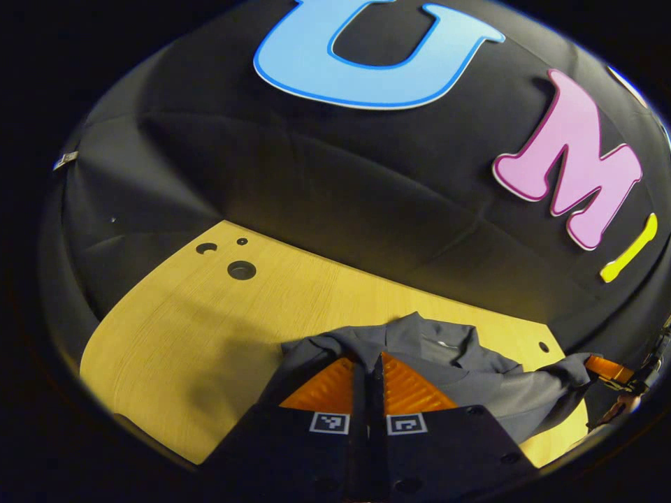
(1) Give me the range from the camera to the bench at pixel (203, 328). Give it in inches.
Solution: 10.3
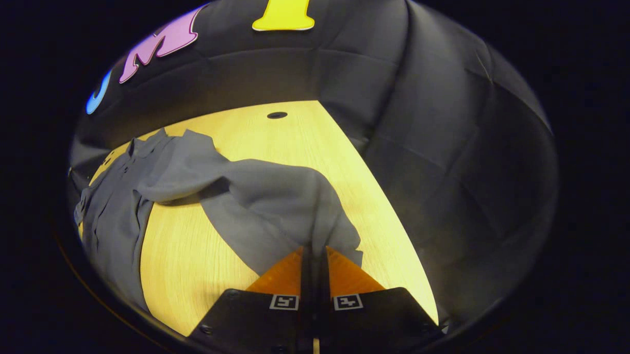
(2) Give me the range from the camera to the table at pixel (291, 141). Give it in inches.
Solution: 12.0
